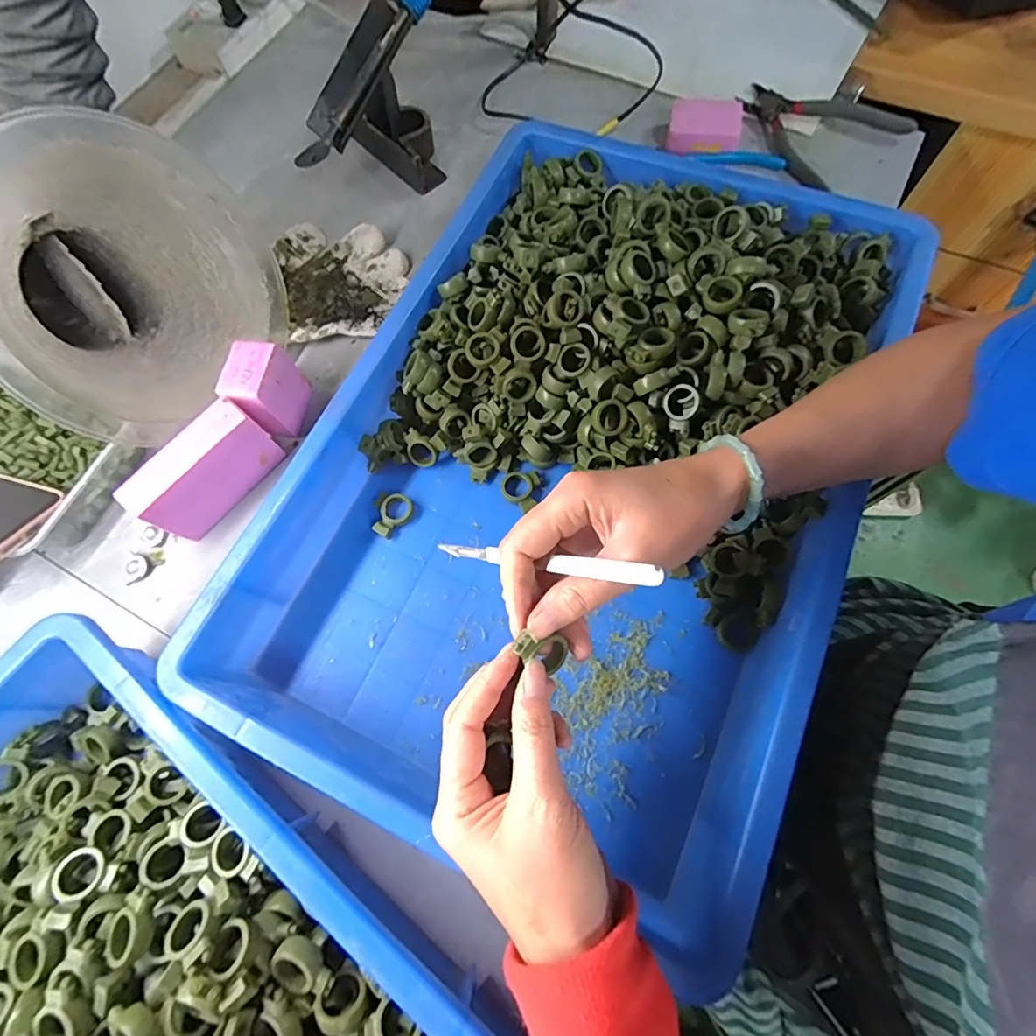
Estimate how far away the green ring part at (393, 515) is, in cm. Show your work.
Opposite edges: (390, 493), (390, 537)
Physical size across the line of sight ~ 3.7 cm
Apparent size = 537 - 493 = 44 px
Focal length ~ 500 px
Distance = focal length * physical size / apparent size = 500 * 3.7 / 44 = 42.0 cm
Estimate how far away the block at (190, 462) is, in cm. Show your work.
Opposite edges: (149, 524), (255, 422)
Physical size across the line of sight ~ 12.2 cm
Apparent size = sqrt((255 - 149)**2 + (524 - 422)**2) = 147 px
Distance = focal length * physical size / apparent size = 500 * 12.2 / 147 = 41.5 cm
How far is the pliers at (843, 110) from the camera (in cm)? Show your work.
Opposite edges: (741, 101), (917, 128)
Physical size across the line of sight ~ 19.8 cm
Apparent size = sqrt((917 - 741)**2 + (128 - 101)**2) = 178 px
Distance = focal length * physical size / apparent size = 500 * 19.8 / 178 = 55.6 cm
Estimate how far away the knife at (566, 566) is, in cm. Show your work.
Opposite edges: (438, 548), (665, 576)
Physical size across the line of sight ~ 12.1 cm
Apparent size = sqrt((665 - 438)**2 + (576 - 548)**2) = 229 px
Distance = focal length * physical size / apparent size = 500 * 12.1 / 229 = 26.4 cm
